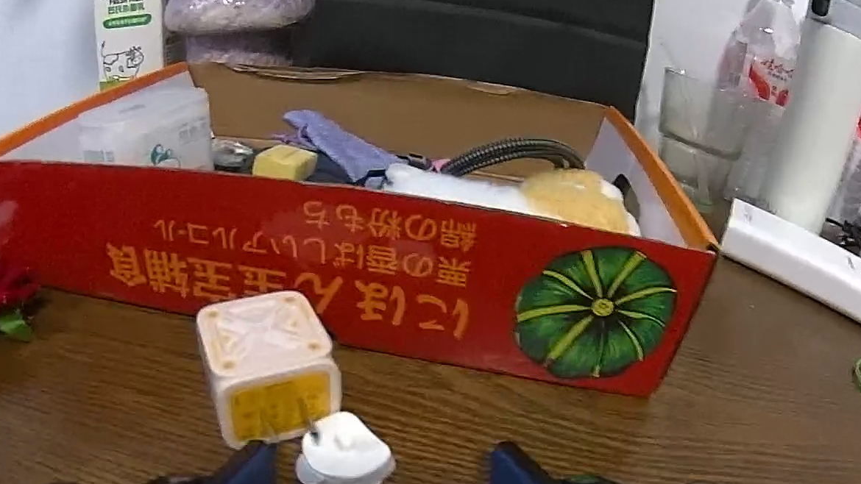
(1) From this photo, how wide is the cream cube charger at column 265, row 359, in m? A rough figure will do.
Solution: 0.04
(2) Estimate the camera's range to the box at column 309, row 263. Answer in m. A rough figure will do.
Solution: 0.20
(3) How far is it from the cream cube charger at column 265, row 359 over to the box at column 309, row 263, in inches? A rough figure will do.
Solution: 2
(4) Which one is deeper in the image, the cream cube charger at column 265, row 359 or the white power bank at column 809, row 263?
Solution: white power bank
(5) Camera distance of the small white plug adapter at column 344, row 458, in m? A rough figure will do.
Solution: 0.16
